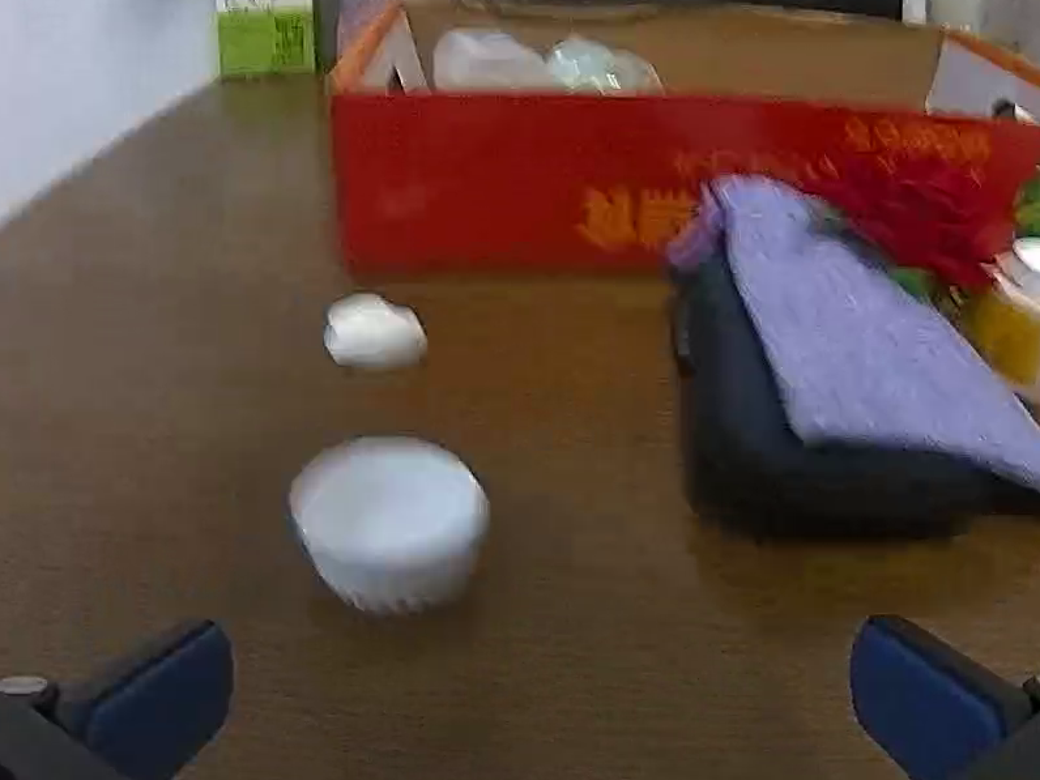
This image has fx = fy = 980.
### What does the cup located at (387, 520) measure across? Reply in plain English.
The cup located at (387, 520) is roughly 4.2 centimeters across.

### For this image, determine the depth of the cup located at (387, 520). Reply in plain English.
The camera sees the cup located at (387, 520) at a depth of 20.5 centimeters.

